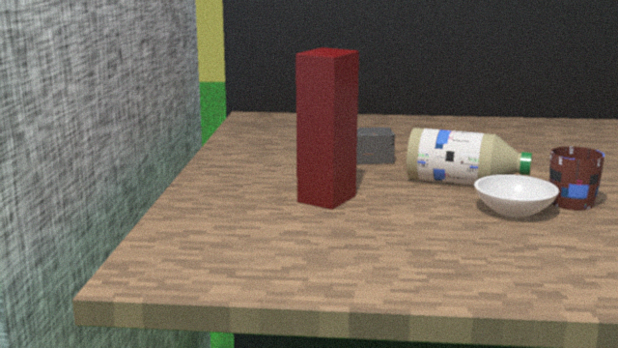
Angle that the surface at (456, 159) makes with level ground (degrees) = 78
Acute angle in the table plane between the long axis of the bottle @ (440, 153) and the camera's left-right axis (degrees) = 19
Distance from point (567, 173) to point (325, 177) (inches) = 11.5
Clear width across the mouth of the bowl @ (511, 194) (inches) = 3.6
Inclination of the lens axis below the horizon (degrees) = 17
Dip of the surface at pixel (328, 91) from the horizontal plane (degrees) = 90
